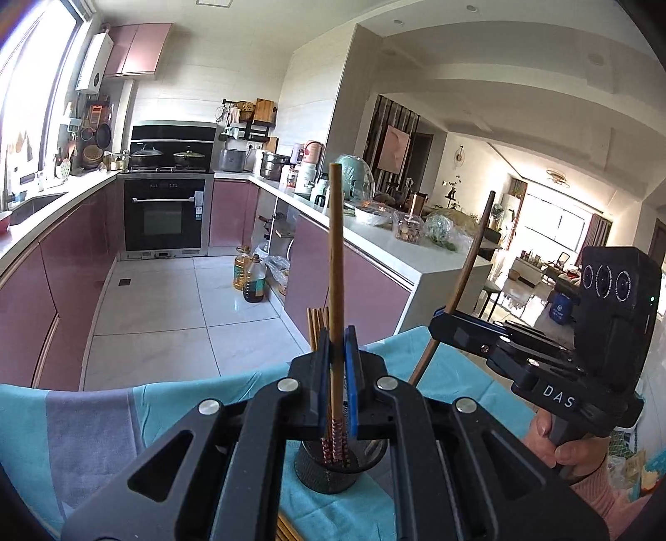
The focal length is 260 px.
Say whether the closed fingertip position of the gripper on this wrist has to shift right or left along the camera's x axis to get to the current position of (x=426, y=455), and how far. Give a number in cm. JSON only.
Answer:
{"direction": "right", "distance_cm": 2.2}

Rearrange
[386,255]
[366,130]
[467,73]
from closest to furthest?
[386,255] → [467,73] → [366,130]

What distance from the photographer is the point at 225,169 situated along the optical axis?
2085 mm

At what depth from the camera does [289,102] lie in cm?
214.5

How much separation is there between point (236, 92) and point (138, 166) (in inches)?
49.51

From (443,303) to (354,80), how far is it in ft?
5.401

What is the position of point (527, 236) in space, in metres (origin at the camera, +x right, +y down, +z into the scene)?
(4.420, -0.759, 4.667)

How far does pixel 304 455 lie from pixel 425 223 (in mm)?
1117

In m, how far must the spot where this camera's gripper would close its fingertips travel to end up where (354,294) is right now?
0.868

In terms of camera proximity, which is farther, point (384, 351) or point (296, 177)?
point (296, 177)

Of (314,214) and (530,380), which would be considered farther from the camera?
(314,214)

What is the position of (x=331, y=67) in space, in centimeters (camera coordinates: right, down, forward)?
(-2.6, -155.9, 152.9)

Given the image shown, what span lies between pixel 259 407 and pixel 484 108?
3902 mm

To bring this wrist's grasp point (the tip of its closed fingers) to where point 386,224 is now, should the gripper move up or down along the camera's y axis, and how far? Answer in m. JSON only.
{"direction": "up", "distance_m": 0.239}

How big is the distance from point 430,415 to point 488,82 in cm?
254.4

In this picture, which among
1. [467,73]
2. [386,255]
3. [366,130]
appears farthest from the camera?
[366,130]

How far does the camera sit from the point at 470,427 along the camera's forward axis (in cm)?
5.4

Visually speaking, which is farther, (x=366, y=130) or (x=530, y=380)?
(x=366, y=130)

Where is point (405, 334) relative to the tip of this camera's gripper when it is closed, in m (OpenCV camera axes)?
(0.159, 0.114, 0.421)

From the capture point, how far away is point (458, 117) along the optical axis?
10.893ft

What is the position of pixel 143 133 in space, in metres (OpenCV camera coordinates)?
(-1.820, -1.286, 1.665)

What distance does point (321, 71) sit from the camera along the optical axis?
163.8 centimetres

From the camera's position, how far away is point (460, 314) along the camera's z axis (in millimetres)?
154

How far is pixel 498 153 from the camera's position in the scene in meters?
4.426

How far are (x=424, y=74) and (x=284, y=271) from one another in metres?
2.403

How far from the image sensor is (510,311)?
3401mm

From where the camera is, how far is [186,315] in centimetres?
145.4
